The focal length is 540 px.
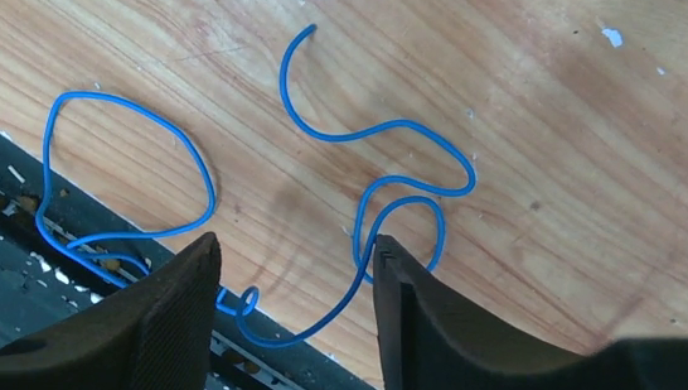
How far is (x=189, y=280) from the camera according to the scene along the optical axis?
0.108m

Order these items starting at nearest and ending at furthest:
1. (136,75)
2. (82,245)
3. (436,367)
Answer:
1. (436,367)
2. (136,75)
3. (82,245)

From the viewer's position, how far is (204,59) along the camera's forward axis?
6.28 inches

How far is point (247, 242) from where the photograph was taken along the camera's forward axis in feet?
0.603

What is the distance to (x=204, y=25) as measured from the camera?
155mm

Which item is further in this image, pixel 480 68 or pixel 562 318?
pixel 562 318

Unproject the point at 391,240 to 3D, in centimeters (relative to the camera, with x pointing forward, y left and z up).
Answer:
(14.2, -1.2, -1.2)

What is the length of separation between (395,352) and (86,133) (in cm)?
12.8

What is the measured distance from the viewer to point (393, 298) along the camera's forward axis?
4.37 inches

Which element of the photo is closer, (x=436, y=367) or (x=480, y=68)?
(x=436, y=367)

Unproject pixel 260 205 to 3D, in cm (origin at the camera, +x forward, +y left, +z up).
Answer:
(17.7, 2.8, -0.3)

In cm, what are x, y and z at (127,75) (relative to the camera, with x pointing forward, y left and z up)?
(16.5, 6.8, 3.7)

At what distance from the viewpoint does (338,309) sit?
0.617 feet

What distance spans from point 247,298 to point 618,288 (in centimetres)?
12.1

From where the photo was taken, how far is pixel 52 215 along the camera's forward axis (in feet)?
0.650

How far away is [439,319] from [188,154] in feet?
0.371

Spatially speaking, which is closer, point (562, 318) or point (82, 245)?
point (562, 318)

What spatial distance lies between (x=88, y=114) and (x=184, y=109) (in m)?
0.034

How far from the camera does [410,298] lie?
9.9cm

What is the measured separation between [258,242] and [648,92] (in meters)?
0.124

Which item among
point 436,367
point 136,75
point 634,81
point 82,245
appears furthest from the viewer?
point 82,245

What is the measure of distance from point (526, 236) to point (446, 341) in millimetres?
99

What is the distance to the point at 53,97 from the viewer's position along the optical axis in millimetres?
172
